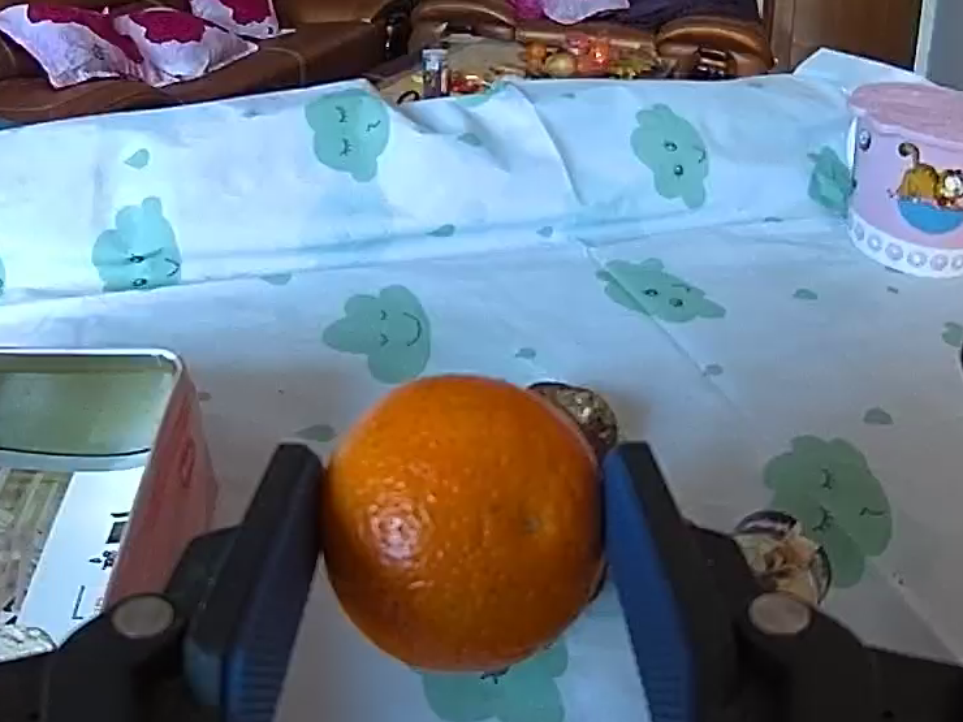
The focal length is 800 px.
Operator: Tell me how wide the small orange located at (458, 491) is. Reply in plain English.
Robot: A gripper closing on the small orange located at (458, 491) needs an opening of about 4.0cm.
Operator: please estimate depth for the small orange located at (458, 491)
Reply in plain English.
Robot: Relative to the camera, the small orange located at (458, 491) sits at a depth of 10.6cm.
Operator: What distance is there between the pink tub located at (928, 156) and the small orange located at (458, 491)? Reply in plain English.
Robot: The pink tub located at (928, 156) and the small orange located at (458, 491) sit about 34.7cm from each other.
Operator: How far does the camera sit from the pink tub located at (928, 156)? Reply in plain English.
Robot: Along the camera's viewing axis, the pink tub located at (928, 156) is 34.7cm out.
